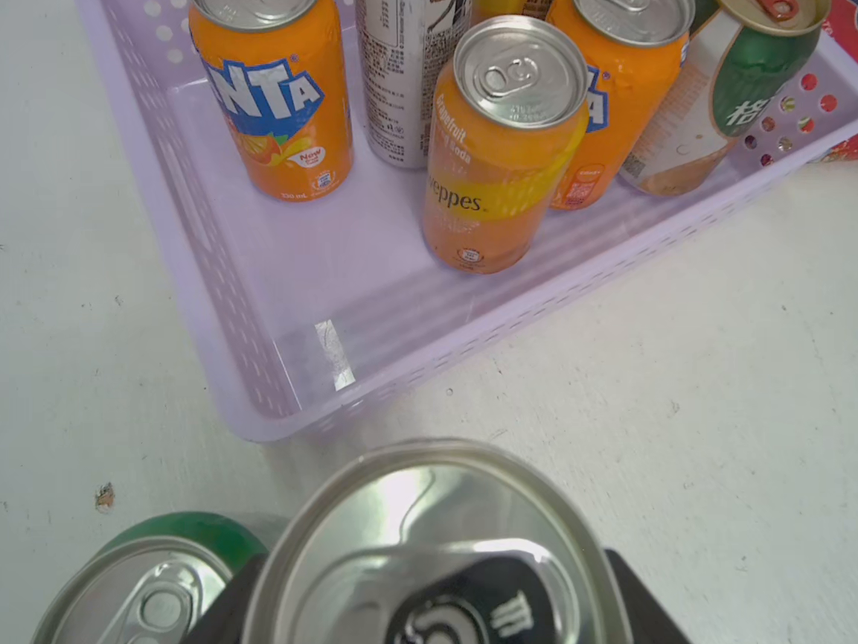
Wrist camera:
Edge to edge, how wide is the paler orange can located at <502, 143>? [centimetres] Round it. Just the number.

6

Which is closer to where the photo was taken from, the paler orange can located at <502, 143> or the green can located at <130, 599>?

green can

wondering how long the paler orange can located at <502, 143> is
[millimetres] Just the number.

120

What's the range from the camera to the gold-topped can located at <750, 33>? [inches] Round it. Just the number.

9

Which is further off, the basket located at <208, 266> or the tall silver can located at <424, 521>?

basket

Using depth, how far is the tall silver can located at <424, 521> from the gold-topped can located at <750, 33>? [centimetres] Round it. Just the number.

25

